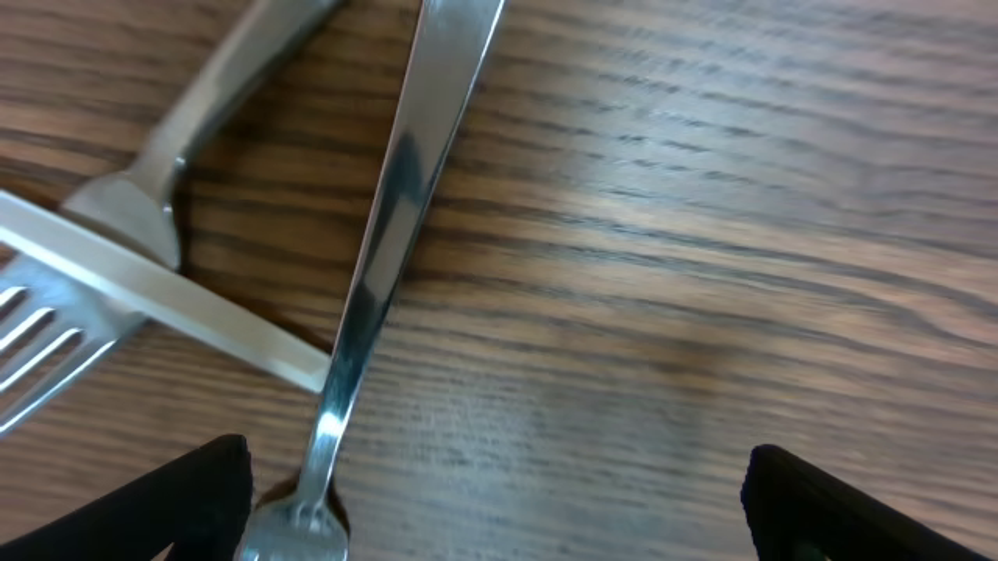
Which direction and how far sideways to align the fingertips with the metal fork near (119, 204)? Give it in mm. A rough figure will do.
left 76 millimetres

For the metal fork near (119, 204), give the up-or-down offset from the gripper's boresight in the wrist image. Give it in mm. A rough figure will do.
up 42 millimetres

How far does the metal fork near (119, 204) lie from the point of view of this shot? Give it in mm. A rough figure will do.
roughly 101 millimetres

